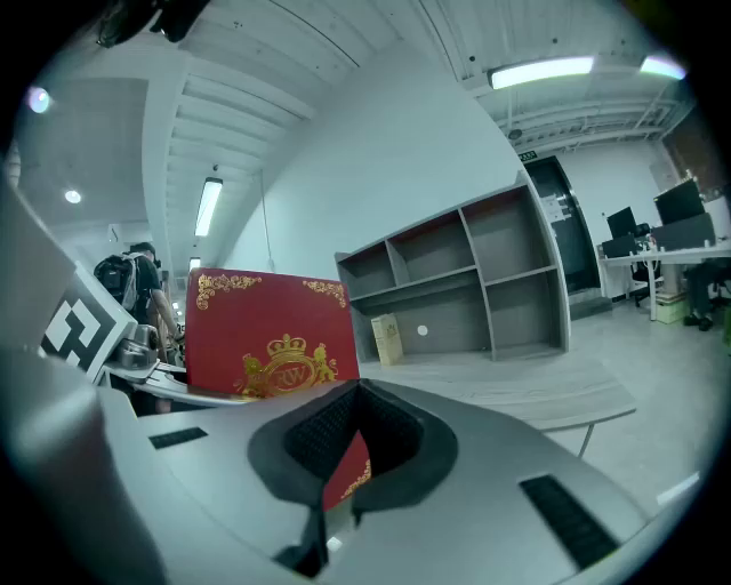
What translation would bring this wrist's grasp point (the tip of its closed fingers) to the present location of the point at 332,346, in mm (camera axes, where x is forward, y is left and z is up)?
(80, 30, -8)

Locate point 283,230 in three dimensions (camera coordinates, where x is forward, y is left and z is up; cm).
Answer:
(137.9, 71.7, 54.4)

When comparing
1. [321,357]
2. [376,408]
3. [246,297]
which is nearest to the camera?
[376,408]

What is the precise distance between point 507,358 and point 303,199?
152.4 centimetres

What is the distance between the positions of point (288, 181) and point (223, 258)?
2706 mm

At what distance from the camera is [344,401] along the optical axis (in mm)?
91

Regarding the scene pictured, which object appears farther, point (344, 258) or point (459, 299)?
point (344, 258)

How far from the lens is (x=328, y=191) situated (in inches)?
40.67

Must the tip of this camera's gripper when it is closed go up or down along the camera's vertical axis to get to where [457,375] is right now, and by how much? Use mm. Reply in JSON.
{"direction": "down", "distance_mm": 214}

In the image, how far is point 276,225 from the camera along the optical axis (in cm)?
144.5

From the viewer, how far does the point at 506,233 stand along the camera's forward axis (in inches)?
20.58

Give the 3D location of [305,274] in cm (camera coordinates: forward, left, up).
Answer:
(124.5, 45.1, 13.1)

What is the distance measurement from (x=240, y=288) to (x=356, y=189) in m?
0.97

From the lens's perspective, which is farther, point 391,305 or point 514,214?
point 391,305

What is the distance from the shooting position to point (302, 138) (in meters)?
1.16

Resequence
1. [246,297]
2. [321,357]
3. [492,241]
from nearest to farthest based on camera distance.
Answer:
1. [246,297]
2. [321,357]
3. [492,241]

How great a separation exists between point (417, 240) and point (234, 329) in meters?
0.75

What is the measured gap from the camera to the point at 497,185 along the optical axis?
519 mm

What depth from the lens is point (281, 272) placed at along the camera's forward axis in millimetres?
1451

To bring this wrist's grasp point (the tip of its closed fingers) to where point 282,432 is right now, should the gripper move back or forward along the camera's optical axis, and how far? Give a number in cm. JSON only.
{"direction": "back", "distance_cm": 5.6}

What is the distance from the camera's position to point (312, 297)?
0.19 meters

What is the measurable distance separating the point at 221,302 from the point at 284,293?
0.06 m

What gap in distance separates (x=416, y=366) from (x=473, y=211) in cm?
64.3

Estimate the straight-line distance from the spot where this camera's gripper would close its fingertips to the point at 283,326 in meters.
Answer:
0.09

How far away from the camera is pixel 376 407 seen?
8.8cm

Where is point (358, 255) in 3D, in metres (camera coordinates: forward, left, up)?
(0.827, 0.038, 0.180)

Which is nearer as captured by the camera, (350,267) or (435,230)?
(435,230)
